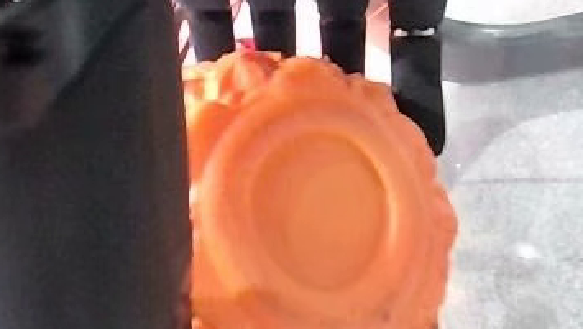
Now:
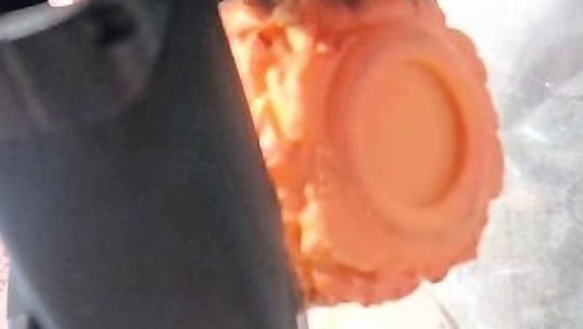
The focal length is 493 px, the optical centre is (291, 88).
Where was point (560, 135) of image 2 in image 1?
[475, 220]
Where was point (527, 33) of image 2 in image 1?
hidden
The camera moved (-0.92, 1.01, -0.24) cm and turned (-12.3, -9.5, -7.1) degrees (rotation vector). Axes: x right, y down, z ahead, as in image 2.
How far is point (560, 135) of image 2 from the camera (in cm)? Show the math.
Same point in image 1: (475, 220)
Lens distortion: small
With the camera's turn undone = (475, 220) rotated by (12.3, 9.5, 7.1) degrees = (553, 144)
Parallax in y = 144 - 135 = 9 px, too small to triangulate
Depth by eye ≈ 62.1 cm
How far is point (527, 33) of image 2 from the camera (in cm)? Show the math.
Same point in image 1: hidden, so can't triangulate
Depth by eye ≈ 73.3 cm
